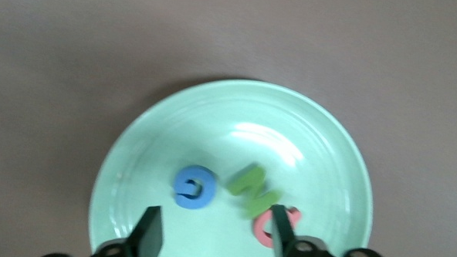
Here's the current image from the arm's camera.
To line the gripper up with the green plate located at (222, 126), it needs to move 0.2 cm to the right.
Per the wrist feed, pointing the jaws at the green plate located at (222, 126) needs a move up.
